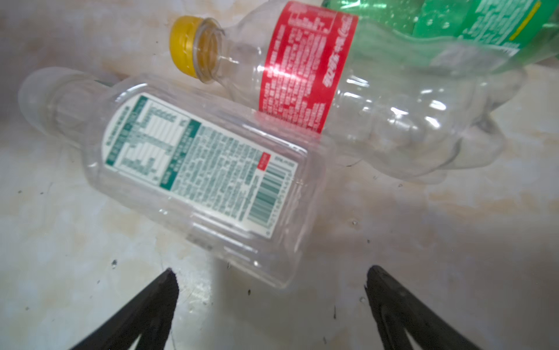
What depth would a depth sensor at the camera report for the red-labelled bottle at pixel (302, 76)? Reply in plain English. It's 0.08 meters away.
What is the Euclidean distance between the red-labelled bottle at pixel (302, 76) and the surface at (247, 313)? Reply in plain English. About 0.12 meters.
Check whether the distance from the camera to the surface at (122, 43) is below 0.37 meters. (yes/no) yes
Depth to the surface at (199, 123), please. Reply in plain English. 0.08 meters from the camera.
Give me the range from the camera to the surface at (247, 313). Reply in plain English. Roughly 0.12 meters.
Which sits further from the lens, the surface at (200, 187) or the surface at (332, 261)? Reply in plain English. The farther one is the surface at (332, 261).
